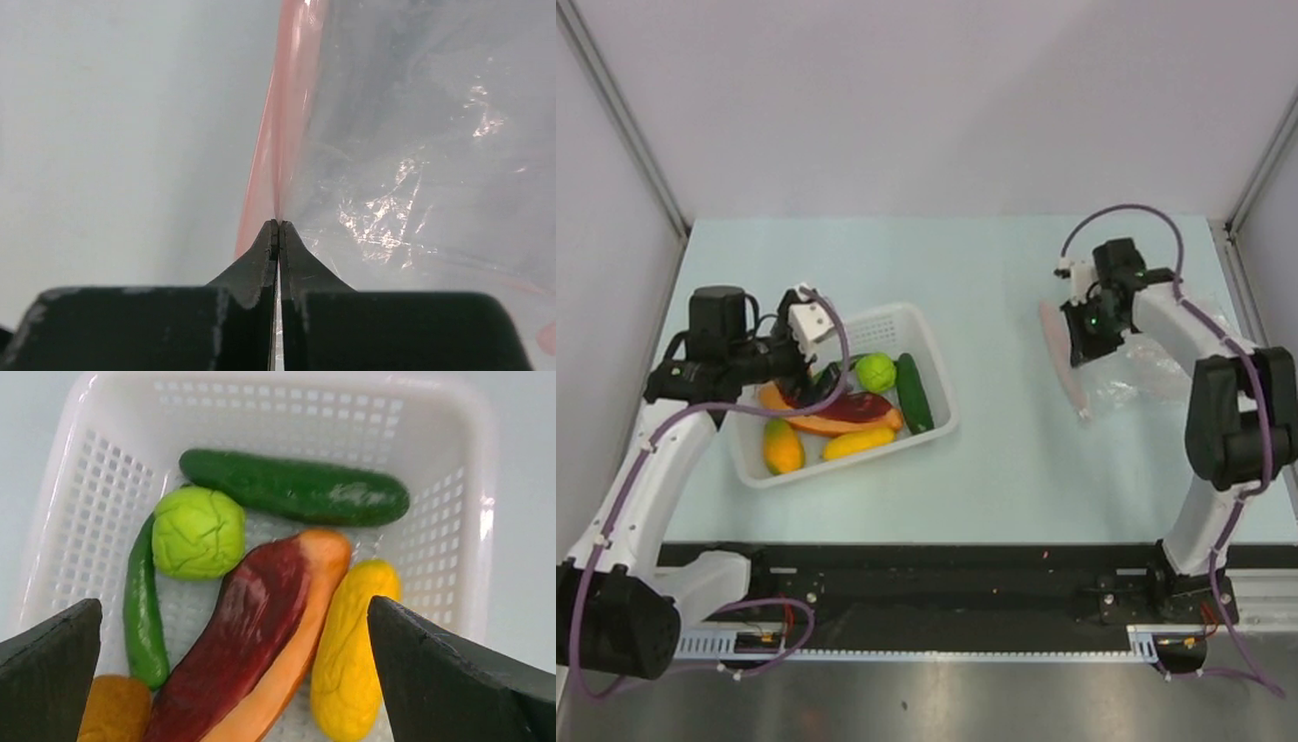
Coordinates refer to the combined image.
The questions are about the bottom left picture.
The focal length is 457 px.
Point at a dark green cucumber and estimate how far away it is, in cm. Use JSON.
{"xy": [294, 486], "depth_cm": 31.5}
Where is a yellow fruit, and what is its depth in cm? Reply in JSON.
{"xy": [352, 647], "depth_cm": 27.8}
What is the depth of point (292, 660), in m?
0.306
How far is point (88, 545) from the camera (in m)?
0.313
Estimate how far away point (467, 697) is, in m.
0.085
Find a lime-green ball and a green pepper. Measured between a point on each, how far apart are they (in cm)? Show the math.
Lime-green ball: at (198, 532), depth: about 29.8 cm
Green pepper: at (142, 606), depth: about 33.0 cm
Gap in the image plane: about 6.8 cm
Depth gap = 33.0 - 29.8 = 3.2 cm
Distance = sqrt(gap in the image plane^2 + depth gap^2) = sqrt(6.8^2 + 3.2^2) = 7.5 cm
